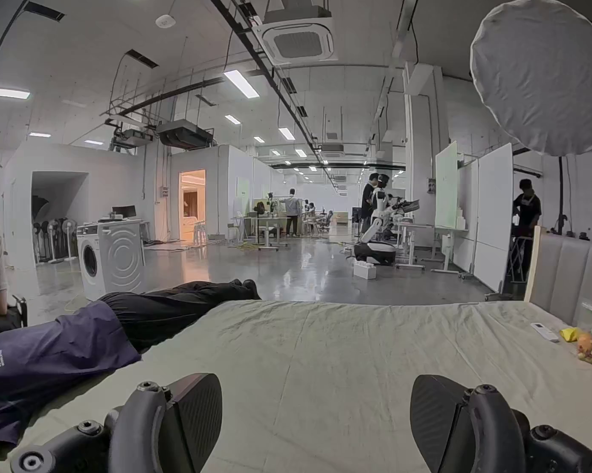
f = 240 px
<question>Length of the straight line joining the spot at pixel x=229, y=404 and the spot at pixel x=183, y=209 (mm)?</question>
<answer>Roughly 7692 mm in a straight line.</answer>
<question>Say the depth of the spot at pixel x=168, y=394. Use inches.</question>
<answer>Depth: 2.8 in.</answer>
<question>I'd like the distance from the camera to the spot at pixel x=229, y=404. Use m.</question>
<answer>I'd say 0.402 m.</answer>
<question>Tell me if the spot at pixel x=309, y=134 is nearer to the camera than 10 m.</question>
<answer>Yep.</answer>
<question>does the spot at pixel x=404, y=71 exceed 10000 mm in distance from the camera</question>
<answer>Nope.</answer>
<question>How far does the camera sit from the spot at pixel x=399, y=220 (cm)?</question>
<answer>Maybe 389.6 cm.</answer>
